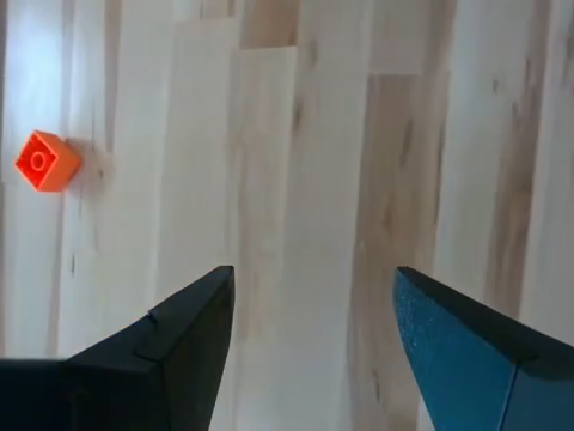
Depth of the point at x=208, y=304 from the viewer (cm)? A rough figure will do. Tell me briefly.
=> From the lens, the point at x=208, y=304 is about 8 cm away.
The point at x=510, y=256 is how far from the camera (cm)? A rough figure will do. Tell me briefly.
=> The camera is separated from the point at x=510, y=256 by 19 cm.
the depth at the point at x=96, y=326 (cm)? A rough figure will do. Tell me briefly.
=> The distance from the camera to the point at x=96, y=326 is 28 cm.
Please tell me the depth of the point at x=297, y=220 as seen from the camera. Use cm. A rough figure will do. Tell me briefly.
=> In camera coordinates, the point at x=297, y=220 has a depth of 23 cm.
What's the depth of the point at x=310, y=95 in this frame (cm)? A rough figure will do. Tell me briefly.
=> The depth of the point at x=310, y=95 is 22 cm.
